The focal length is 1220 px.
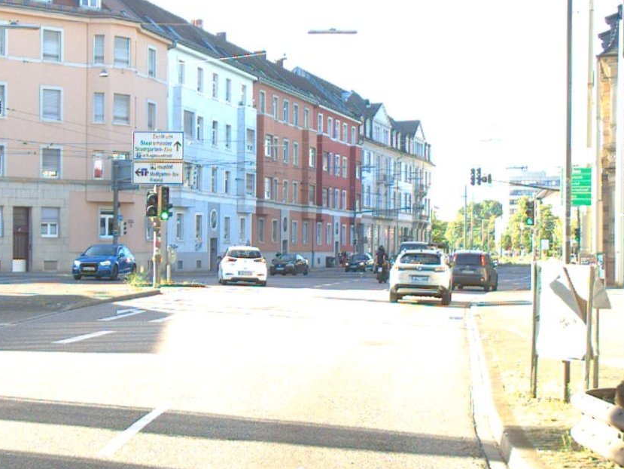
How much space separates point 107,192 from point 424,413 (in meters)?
63.9

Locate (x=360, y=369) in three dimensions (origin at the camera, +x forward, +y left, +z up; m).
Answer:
(15.39, -0.60, -1.62)

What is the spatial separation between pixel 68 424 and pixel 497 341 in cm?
986

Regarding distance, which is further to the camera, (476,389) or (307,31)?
(307,31)

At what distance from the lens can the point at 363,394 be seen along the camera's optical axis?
12.7 metres

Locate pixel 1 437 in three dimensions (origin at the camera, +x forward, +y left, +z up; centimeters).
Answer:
(950, 246, -154)

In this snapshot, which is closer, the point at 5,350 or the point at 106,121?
the point at 5,350

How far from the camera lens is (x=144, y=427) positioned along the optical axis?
33.3 ft

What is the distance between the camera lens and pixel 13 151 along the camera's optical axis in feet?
231

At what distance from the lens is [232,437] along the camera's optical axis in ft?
31.8

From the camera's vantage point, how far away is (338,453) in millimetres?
9000

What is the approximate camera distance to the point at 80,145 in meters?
73.4

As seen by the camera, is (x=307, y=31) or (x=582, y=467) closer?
(x=582, y=467)

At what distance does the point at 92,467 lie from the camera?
8240 millimetres

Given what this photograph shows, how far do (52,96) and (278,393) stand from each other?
2458 inches

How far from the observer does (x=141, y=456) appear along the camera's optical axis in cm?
867

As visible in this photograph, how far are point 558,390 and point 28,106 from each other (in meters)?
62.6

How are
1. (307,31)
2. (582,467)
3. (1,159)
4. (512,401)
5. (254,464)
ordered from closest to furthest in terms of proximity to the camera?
(582,467) < (254,464) < (512,401) < (307,31) < (1,159)

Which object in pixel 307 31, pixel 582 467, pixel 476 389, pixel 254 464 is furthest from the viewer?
pixel 307 31

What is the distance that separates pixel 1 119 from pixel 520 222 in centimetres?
3798

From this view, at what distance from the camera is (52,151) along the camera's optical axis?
7236 centimetres

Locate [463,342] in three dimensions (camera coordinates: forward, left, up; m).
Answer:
(20.35, -2.50, -1.71)

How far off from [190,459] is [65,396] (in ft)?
13.1
